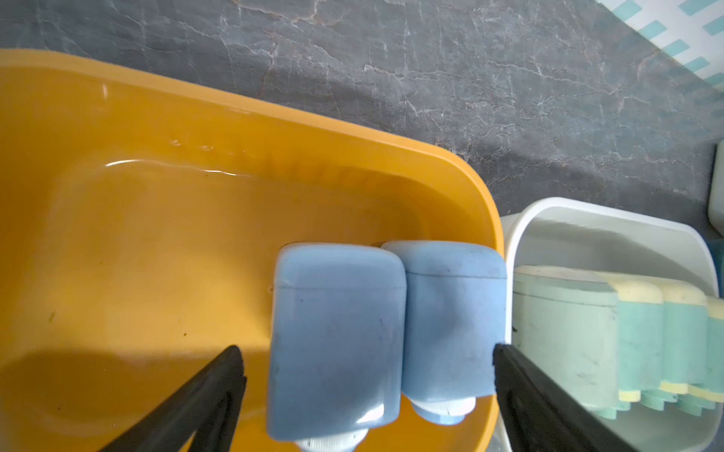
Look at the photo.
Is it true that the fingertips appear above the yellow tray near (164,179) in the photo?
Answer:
No
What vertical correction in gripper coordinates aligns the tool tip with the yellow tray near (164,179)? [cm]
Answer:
Up by 4.3 cm
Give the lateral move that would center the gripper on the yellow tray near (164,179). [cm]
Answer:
Left by 11.3 cm
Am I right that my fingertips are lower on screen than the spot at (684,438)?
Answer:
No
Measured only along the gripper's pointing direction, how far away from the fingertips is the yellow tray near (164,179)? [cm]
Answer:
About 7.4 cm
